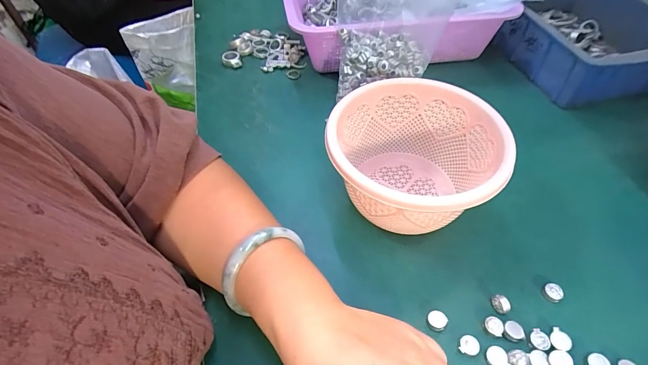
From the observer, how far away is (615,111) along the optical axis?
0.425 meters

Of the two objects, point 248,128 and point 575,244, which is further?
point 248,128

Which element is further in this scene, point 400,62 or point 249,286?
point 400,62

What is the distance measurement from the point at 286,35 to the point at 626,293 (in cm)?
50.8

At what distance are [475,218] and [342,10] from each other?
38.4 centimetres

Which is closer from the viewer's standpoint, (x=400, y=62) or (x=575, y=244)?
(x=575, y=244)

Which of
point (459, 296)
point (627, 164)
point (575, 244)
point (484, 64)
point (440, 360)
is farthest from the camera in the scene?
point (484, 64)

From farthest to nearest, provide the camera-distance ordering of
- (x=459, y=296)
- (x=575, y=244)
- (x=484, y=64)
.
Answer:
(x=484, y=64)
(x=575, y=244)
(x=459, y=296)

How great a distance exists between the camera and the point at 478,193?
0.243m

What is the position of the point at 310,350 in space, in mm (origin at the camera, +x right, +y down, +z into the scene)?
(-7, 93, 191)

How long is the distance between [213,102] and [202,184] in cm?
21.4

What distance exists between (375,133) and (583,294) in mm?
228

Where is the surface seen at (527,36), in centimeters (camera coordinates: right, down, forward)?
(27.0, -19.3, 45.8)

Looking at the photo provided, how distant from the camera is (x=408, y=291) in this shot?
0.287 m

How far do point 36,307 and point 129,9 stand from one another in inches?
38.17

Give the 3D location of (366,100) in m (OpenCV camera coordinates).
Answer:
(0.040, -0.077, 0.327)

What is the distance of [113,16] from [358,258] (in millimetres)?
960

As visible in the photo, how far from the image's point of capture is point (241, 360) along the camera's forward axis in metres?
0.256

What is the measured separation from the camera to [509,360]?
0.812 ft

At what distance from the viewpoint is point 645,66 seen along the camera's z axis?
15.43 inches

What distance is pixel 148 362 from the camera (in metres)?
0.171

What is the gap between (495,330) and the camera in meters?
0.263

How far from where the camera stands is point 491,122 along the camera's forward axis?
0.297 m
